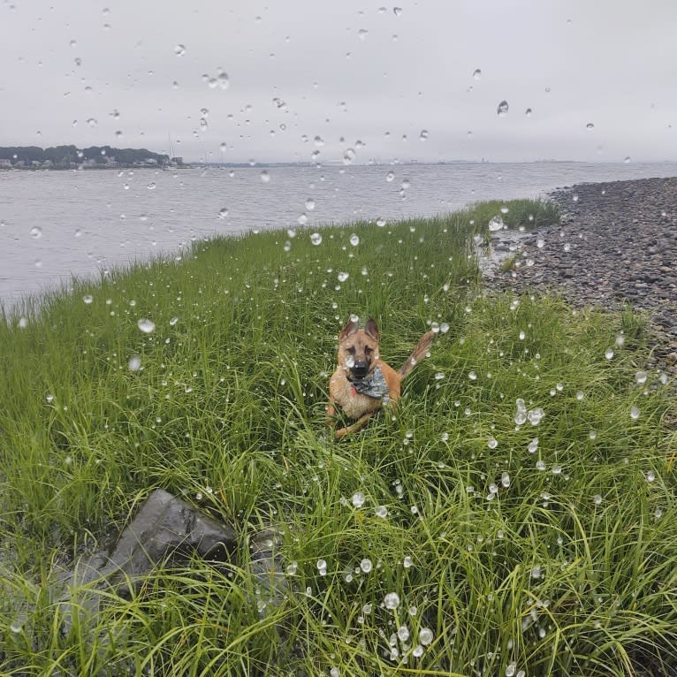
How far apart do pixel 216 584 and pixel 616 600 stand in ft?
6.56

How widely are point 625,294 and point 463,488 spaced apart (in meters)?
5.46

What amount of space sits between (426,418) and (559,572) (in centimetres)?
138

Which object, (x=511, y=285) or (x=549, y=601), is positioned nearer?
(x=549, y=601)

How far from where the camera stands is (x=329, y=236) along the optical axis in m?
9.66

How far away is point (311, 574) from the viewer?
227cm

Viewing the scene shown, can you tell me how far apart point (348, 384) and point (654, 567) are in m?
2.03

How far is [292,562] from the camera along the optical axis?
86.1 inches

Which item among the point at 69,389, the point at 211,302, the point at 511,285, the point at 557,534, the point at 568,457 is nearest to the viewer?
the point at 557,534

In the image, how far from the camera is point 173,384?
12.2 ft

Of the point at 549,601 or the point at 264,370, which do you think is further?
the point at 264,370

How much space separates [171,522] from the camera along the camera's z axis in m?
2.52

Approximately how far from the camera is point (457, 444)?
3.02 metres

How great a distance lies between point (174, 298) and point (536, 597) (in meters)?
5.25

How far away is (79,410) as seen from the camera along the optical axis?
342 centimetres

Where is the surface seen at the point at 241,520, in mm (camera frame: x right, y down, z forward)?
(-644, 1209, 2779)

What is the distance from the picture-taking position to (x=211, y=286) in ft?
19.3

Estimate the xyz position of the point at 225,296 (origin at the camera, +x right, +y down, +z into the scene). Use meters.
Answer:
(-1.44, -0.54, 5.34)

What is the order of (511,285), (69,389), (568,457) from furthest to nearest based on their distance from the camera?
(511,285), (69,389), (568,457)

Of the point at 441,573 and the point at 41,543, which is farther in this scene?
the point at 41,543

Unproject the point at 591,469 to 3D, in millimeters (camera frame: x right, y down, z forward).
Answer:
(1770, 917, 2918)

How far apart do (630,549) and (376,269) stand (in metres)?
4.72

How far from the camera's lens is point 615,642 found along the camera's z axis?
6.23 ft
